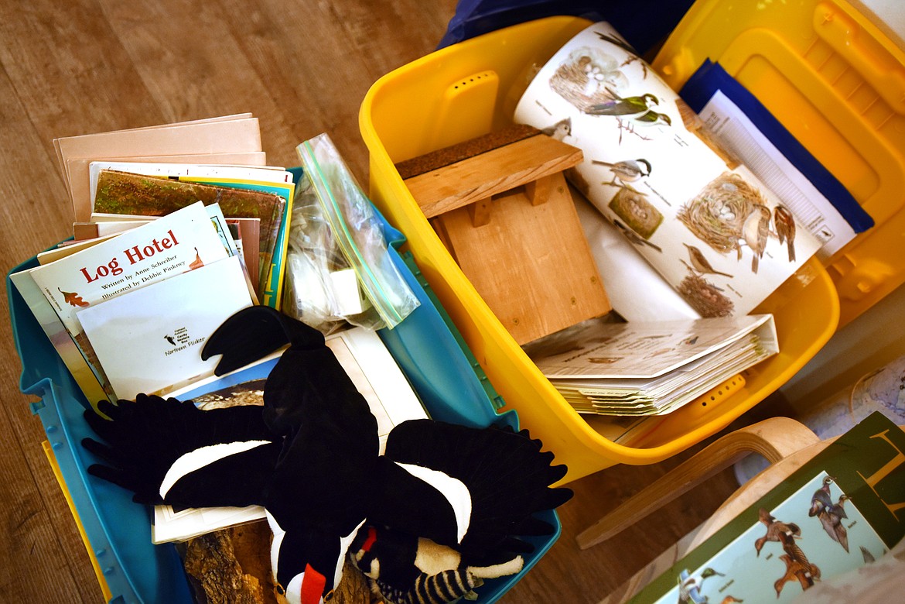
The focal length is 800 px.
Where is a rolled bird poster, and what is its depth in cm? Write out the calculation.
Pixel: (664, 177)
Edges: (552, 58), (772, 292)
Size in pixels = sqrt((772 - 552)^2 + (292 - 58)^2) = 321 px
True size: about 38.6 cm
Depth = focal length * true size / size in pixels = 800 * 38.6 / 321 = 96.2 cm
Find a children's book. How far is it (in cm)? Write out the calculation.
Pixel: (118, 278)
Edges: (42, 327), (218, 211)
Size in pixels = sqrt((218 - 42)^2 + (327 - 211)^2) = 211 px
True size: about 21.3 cm
Depth = focal length * true size / size in pixels = 800 * 21.3 / 211 = 80.8 cm
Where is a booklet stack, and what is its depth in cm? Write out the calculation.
Pixel: (650, 362)
Edges: (544, 374), (776, 345)
Size in pixels = sqrt((776 - 544)^2 + (374 - 345)^2) = 234 px
True size: about 25.9 cm
Depth = focal length * true size / size in pixels = 800 * 25.9 / 234 = 88.5 cm
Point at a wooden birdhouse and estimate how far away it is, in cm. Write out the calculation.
Pixel: (512, 226)
Edges: (459, 145), (574, 322)
Size in pixels = sqrt((574 - 459)^2 + (322 - 145)^2) = 211 px
True size: about 25.6 cm
Depth = focal length * true size / size in pixels = 800 * 25.6 / 211 = 97.1 cm
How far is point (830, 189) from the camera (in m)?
0.92
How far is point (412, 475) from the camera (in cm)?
79.2
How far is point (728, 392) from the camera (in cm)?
90.8
